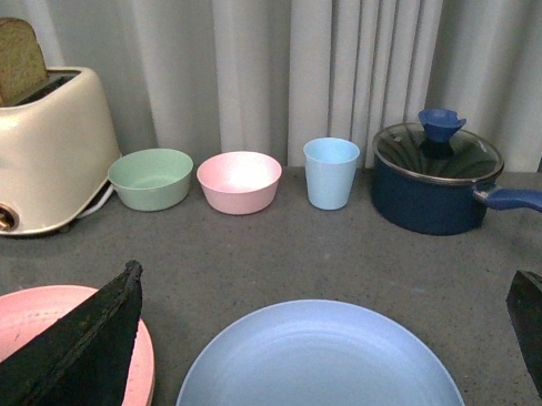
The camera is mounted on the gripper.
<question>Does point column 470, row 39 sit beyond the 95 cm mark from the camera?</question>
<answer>No.</answer>
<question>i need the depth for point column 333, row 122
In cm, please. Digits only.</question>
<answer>65.8</answer>
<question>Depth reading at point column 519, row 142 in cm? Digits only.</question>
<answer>66.1</answer>
